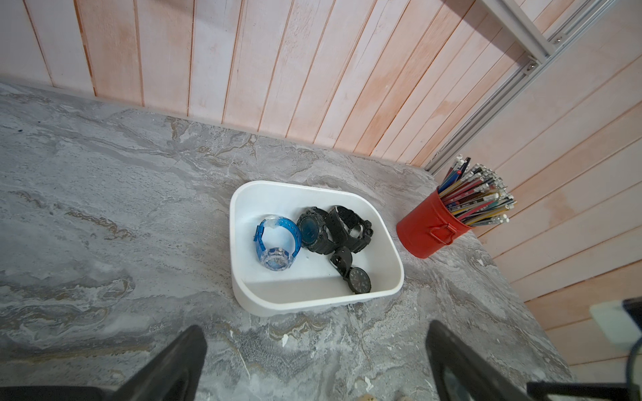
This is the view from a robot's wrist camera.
| the point at 533,139 depth from viewpoint | 0.57 m. |
| depth at the point at 202,382 | 0.21 m. |
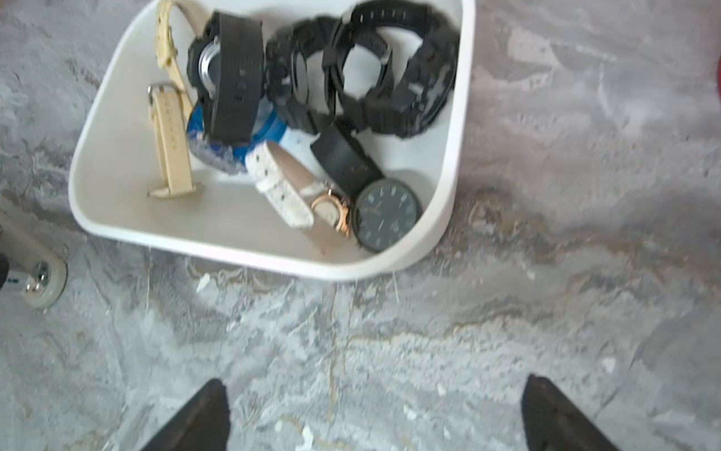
| the point at 72,93 depth from viewpoint | 0.41 m. |
| depth at the point at 613,327 | 0.17 m. |
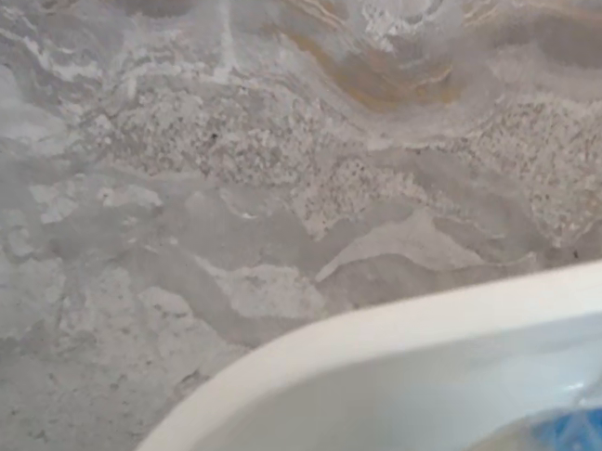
| the point at 284,272 depth from viewpoint | 0.15 m. |
| depth at the point at 477,106 | 0.14 m. |
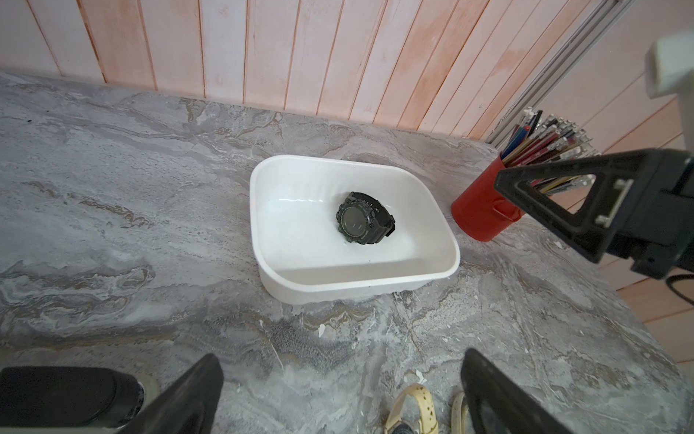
| the point at 337,58 depth from viewpoint | 0.45 m. |
| depth at the point at 65,330 | 0.19 m. |
